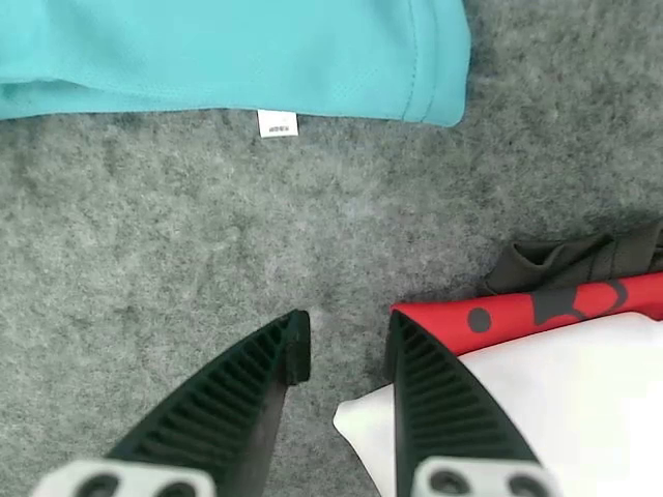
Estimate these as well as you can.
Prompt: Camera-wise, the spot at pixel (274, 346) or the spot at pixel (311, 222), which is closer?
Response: spot at pixel (274, 346)

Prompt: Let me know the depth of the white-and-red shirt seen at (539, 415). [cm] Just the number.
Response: 17.0

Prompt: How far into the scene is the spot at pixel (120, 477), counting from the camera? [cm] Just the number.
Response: 7.2

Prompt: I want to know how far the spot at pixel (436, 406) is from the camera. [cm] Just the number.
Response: 9.5

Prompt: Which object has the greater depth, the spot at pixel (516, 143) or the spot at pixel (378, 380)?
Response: spot at pixel (378, 380)

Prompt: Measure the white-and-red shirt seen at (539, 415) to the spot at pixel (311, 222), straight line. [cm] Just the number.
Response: 11.1

